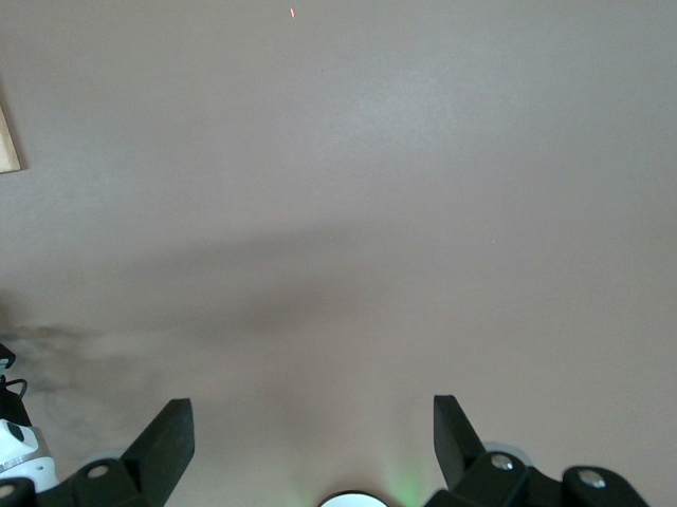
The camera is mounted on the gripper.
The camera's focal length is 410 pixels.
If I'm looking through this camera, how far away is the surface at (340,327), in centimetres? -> Roughly 62.1 centimetres from the viewpoint.
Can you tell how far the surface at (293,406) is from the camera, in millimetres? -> Looks like 651 millimetres.
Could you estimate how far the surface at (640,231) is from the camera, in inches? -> Maybe 22.8 inches.
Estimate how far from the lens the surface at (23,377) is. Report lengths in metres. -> I'd estimate 0.644 metres.
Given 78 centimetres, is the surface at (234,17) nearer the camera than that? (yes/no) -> Yes.
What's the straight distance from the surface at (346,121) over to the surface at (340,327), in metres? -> roughly 0.299 metres
